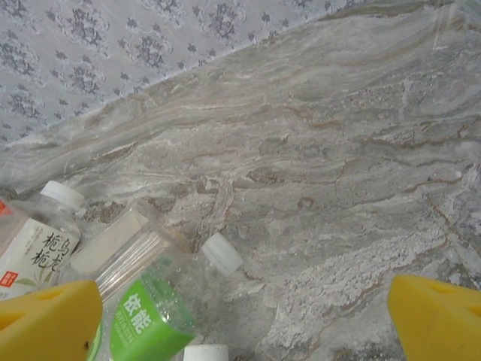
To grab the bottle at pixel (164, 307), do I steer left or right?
left
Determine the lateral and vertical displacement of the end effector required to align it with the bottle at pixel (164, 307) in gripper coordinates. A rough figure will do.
2 in to the left; 4 in down
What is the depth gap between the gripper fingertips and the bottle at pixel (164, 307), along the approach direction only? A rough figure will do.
3 in
